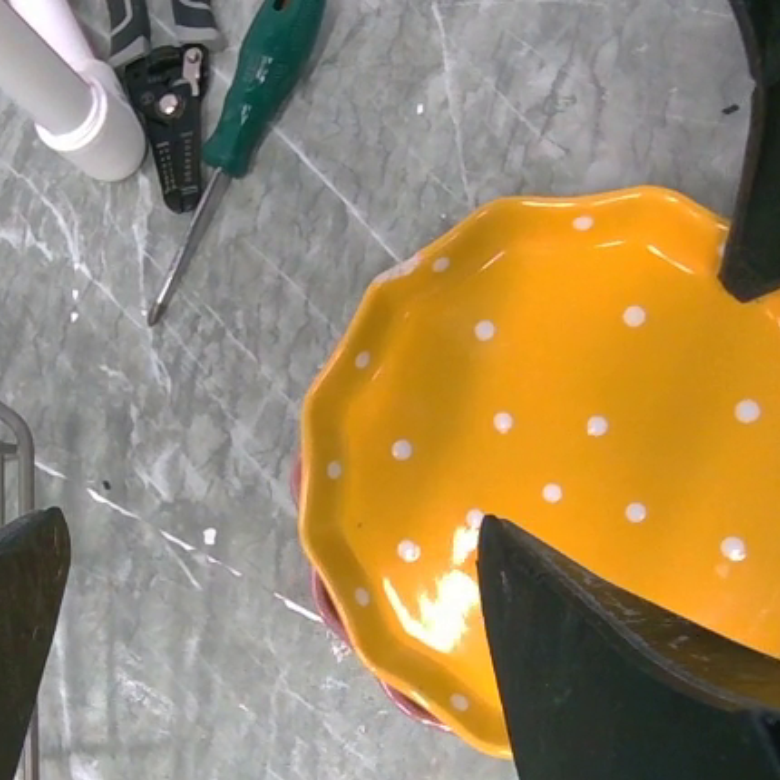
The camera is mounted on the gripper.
[request] Does a forward move of 210mm leave the gripper's fingertips short of the orange dotted plate at x=557, y=390?
[reply] No.
[request] Is the orange dotted plate at x=557, y=390 placed to the right of the hand?
[reply] Yes.
